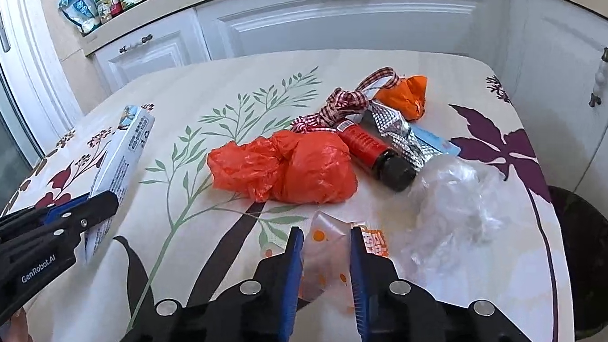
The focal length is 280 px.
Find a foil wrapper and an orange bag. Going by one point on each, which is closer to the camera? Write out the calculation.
Foil wrapper: at (388, 120), depth ~ 20.1 cm
Orange bag: at (287, 166), depth ~ 16.9 cm
Comparison: 16.9 < 20.1
Closer: orange bag
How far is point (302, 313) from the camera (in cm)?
12.8
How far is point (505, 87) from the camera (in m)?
0.655
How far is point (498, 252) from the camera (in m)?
0.133
